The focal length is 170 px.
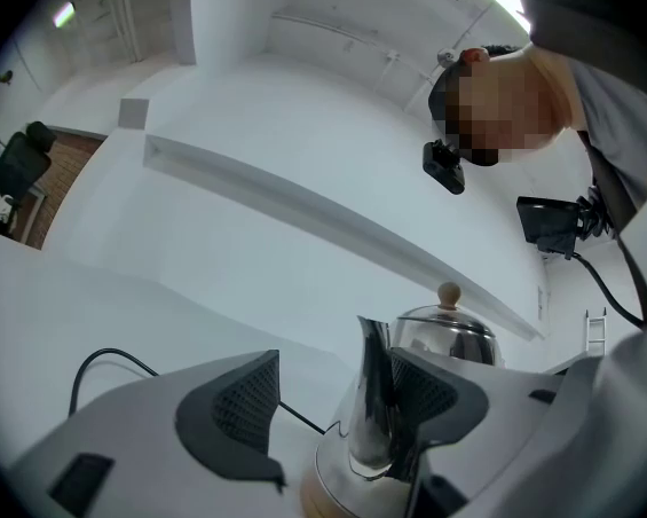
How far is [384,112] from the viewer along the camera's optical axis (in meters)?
1.27

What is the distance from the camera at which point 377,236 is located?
1.02m

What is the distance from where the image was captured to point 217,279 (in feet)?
2.59

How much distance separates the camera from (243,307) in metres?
0.79

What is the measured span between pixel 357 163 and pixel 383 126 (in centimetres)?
59.8

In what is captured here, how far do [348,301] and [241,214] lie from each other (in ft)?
2.47

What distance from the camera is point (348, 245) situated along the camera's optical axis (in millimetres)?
999

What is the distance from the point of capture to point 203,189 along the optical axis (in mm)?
871

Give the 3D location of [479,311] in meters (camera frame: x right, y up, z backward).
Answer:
(1.397, -0.460, -1.176)

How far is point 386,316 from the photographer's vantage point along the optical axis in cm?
95.2

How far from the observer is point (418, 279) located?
3.513ft

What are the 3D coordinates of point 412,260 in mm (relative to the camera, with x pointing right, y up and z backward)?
(600, -8, -1079)

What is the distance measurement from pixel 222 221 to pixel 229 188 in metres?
0.21

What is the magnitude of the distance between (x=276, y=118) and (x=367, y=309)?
1.31 meters

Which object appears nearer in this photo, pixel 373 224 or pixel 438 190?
pixel 373 224

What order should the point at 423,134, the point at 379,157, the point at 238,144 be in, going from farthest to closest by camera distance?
the point at 423,134
the point at 379,157
the point at 238,144

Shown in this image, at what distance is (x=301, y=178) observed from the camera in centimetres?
86.5

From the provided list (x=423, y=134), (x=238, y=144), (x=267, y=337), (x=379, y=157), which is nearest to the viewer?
(x=267, y=337)

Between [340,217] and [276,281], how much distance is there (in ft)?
1.64

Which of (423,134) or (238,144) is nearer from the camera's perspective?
(238,144)

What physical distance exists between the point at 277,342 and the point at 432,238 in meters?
1.08

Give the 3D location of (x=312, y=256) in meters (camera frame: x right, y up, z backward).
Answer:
(-0.062, 0.016, -0.933)

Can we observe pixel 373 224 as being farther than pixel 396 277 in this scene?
No
